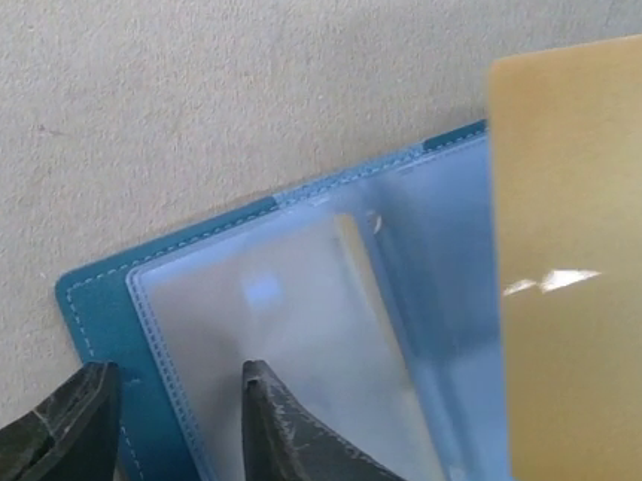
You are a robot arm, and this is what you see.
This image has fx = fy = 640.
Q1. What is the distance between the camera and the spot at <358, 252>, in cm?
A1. Along the camera's viewing axis, the spot at <358, 252> is 16.8 cm out.

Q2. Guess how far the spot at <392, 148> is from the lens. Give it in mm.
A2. The range from the camera to the spot at <392, 148> is 175 mm.

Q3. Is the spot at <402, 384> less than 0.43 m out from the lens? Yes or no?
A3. Yes

